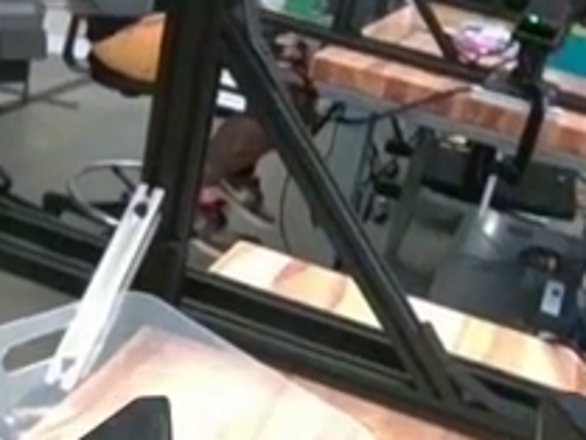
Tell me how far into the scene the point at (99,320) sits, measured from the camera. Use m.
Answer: 0.60 meters.
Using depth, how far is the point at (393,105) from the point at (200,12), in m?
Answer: 1.07 meters.
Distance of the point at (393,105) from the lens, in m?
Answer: 1.63 meters.
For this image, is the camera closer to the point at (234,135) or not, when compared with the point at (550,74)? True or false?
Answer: False.
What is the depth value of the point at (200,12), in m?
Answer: 0.59 meters.
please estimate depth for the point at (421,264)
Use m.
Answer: 2.87 meters.
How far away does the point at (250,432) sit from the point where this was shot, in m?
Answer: 0.58 meters.
